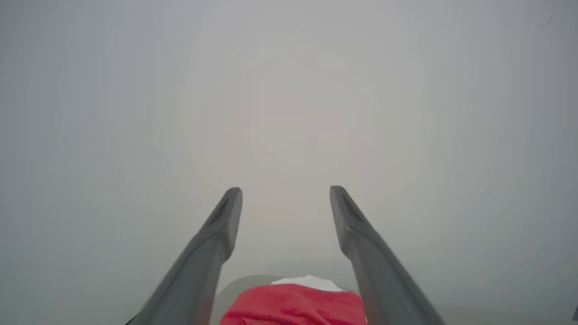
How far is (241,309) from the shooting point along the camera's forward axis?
1.124 ft

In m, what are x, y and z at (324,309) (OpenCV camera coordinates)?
(0.058, 0.252, 0.355)

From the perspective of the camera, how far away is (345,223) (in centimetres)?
8.1

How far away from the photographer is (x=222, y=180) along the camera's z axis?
51.4cm

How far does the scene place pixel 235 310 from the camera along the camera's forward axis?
1.125 ft

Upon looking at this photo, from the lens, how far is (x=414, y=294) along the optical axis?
5.7cm

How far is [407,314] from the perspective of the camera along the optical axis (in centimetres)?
5.2

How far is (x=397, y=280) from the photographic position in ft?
0.198

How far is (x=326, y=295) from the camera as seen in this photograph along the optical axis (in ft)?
1.296
